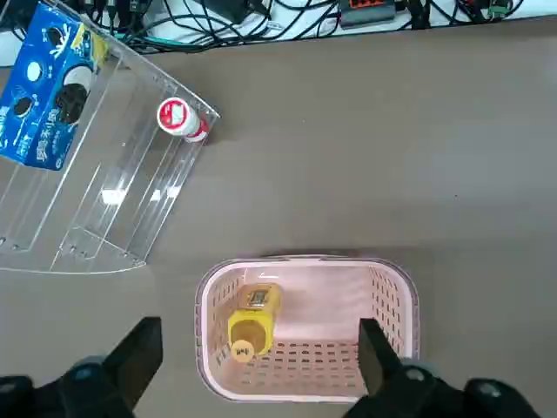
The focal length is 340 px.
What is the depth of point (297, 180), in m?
0.621
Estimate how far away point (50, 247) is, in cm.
65.0
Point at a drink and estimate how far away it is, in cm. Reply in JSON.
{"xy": [251, 318], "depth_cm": 45.3}
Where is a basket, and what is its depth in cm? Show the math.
Position in the image: (400, 297)
Opposite edges: (195, 329), (419, 329)
Size in the image = 419 − 195 = 224 px
Real size ≈ 29.9 cm
Depth = focal length × real size ÷ size in the image = 340 × 29.9 ÷ 224 = 45.4 cm
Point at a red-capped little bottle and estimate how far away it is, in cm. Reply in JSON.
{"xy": [178, 118], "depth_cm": 50.7}
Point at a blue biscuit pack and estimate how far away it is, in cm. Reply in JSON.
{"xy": [48, 87], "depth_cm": 37.8}
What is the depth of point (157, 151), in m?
0.631
